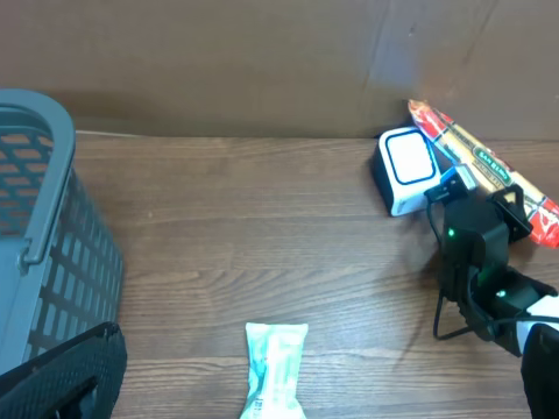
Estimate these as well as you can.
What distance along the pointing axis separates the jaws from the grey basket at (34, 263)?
6.9 in
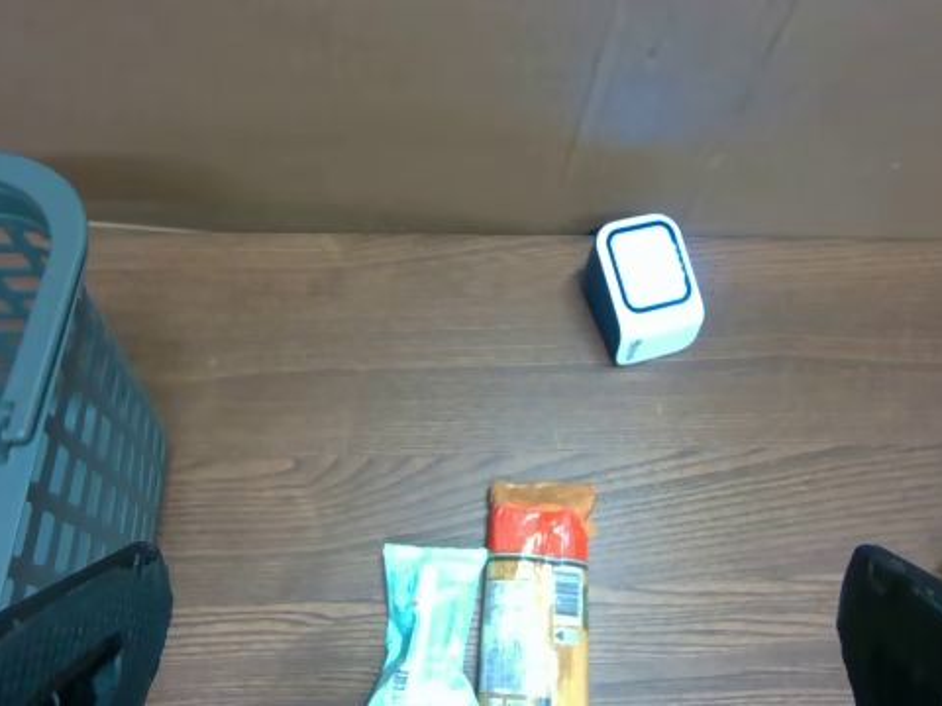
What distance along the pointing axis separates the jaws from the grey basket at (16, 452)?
6.9 in
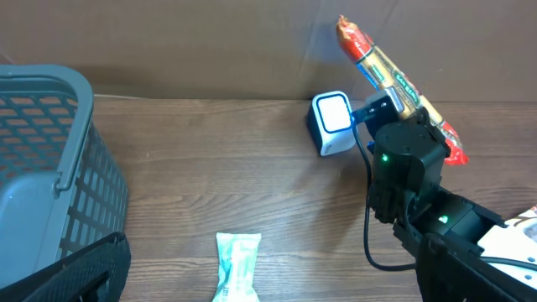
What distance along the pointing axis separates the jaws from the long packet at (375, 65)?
15.0 in
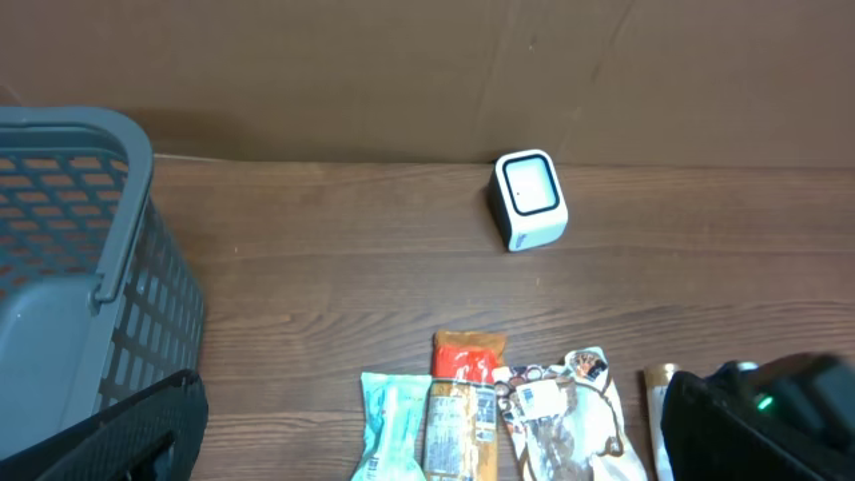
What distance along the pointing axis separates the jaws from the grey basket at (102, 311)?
7.0 in
